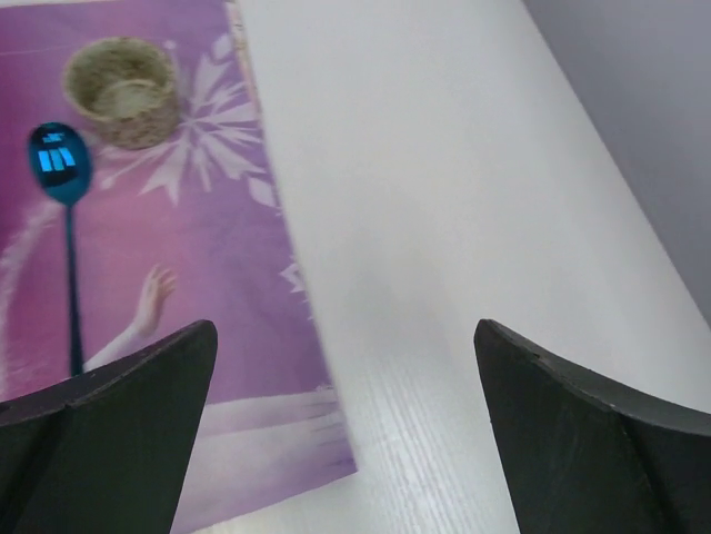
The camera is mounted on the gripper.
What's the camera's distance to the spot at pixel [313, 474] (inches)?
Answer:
~10 inches
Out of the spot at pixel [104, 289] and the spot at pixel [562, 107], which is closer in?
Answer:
the spot at pixel [104, 289]
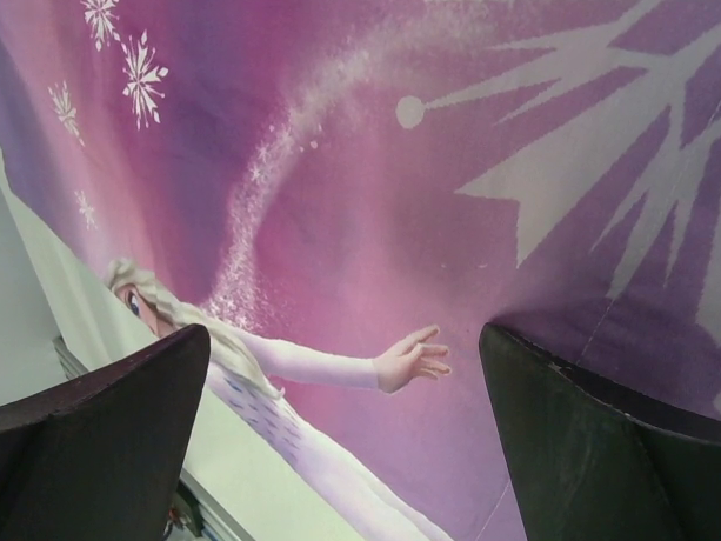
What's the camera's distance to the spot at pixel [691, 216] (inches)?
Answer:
~4 inches
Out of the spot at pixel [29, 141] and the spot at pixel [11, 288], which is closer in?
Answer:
the spot at pixel [29, 141]
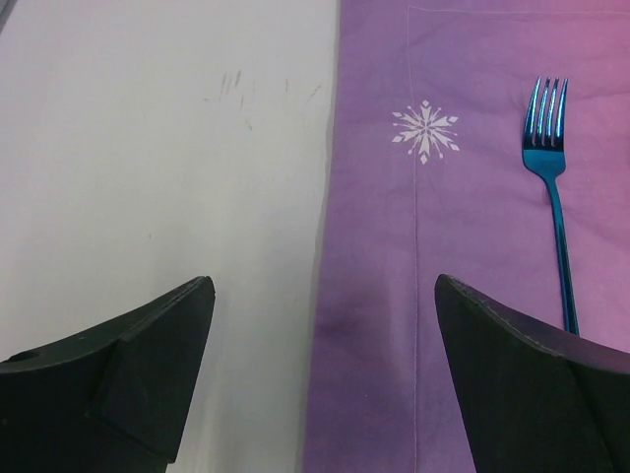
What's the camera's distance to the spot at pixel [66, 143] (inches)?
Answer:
~9 inches
